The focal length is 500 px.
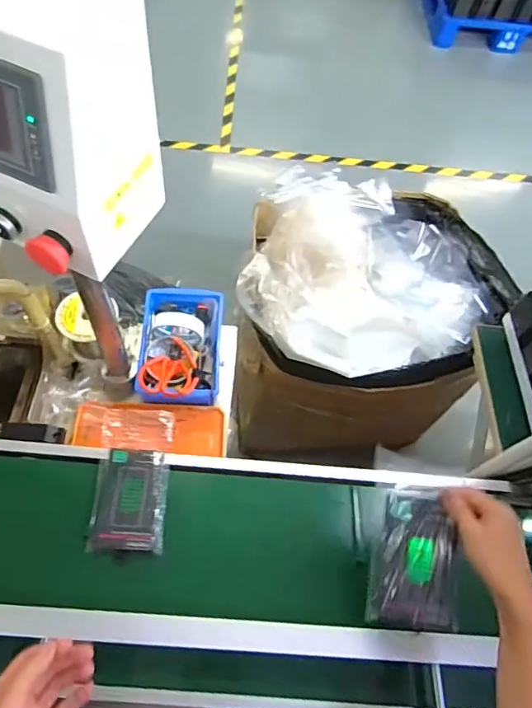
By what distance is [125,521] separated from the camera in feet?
2.104

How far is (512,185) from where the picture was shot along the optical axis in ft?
6.896

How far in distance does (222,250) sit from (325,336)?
125.9 cm

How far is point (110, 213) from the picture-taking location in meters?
0.427

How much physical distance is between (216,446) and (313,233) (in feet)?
1.797

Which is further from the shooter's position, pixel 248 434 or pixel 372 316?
pixel 248 434

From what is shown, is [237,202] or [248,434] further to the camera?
[237,202]

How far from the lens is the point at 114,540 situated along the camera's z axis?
0.619m

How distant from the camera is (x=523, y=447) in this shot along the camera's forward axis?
73.2 centimetres

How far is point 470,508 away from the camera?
534 mm

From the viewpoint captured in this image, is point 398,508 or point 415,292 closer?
point 398,508

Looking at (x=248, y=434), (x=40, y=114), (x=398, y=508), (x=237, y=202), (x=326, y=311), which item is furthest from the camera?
(x=237, y=202)

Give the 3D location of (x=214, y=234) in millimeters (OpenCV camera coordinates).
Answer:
(-235, -542, 2215)

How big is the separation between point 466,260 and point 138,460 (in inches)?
35.78

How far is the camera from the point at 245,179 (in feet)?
6.884

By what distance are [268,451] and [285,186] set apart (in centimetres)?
75.2

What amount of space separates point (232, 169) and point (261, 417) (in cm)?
117.9

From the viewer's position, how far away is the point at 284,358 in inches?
40.15

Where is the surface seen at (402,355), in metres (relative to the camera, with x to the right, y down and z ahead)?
(0.302, 0.001, 1.121)

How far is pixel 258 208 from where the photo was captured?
123.3 cm

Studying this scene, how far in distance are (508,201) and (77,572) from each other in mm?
2112

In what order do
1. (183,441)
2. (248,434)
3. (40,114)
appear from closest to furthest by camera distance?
(40,114)
(183,441)
(248,434)

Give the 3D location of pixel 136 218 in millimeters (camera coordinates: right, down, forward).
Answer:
(-126, -132, 471)
